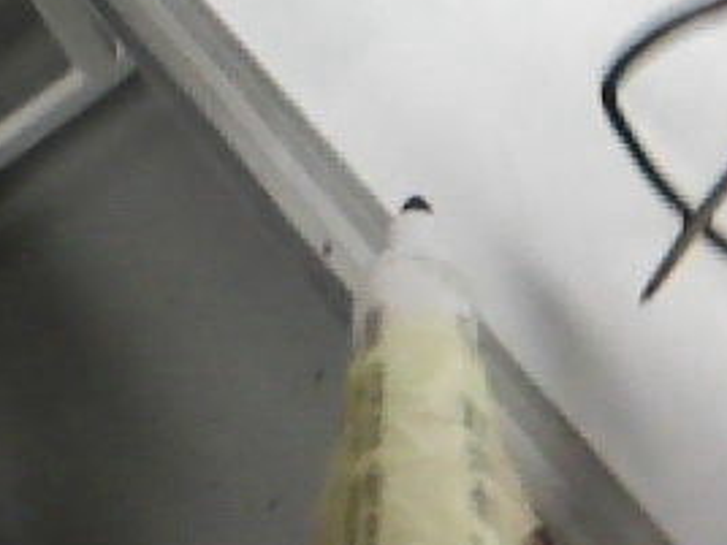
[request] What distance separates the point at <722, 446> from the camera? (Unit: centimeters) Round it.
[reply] 22
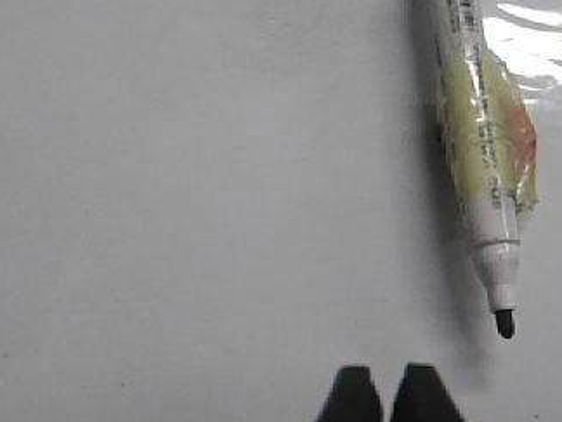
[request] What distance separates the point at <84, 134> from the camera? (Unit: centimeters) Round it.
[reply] 28
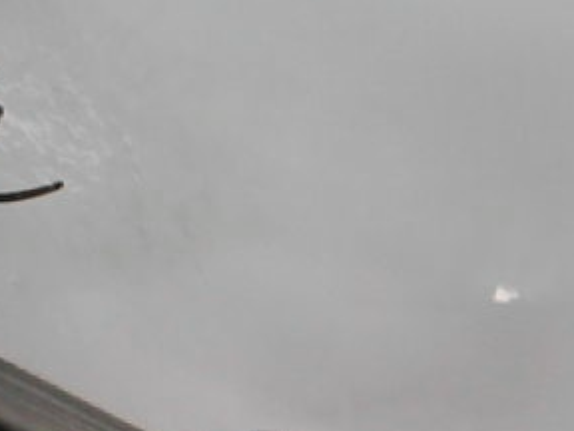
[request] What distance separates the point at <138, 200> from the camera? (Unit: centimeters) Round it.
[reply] 31
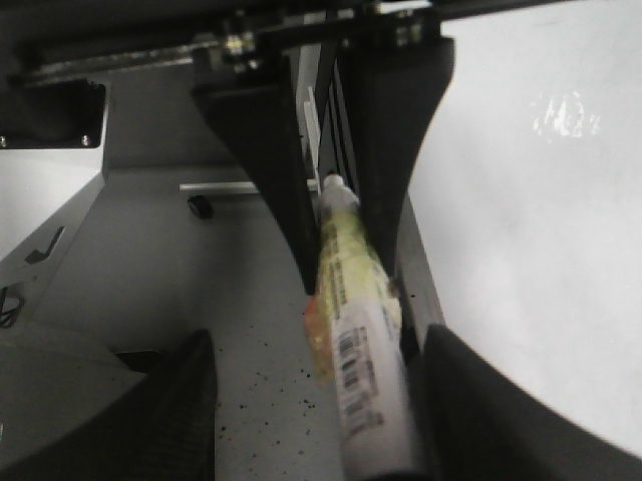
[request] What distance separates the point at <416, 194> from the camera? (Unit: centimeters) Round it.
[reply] 34
